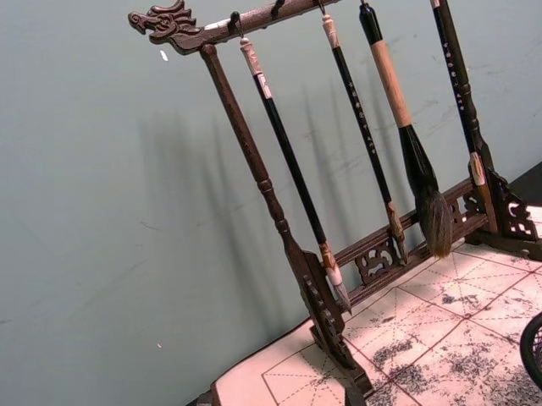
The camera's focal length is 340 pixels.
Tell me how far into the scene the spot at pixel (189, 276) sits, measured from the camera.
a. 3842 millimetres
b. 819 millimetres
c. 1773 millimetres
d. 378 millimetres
d
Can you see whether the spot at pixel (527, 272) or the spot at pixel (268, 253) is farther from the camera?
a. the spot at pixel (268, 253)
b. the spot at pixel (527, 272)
a
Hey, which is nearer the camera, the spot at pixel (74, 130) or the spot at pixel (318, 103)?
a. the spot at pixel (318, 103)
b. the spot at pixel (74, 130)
b
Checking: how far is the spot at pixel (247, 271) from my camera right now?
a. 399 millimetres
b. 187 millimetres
a
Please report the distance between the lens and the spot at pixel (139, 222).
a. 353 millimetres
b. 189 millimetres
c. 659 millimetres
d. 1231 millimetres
a
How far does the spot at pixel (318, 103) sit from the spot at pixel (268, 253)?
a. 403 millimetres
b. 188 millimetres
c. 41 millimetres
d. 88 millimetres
b
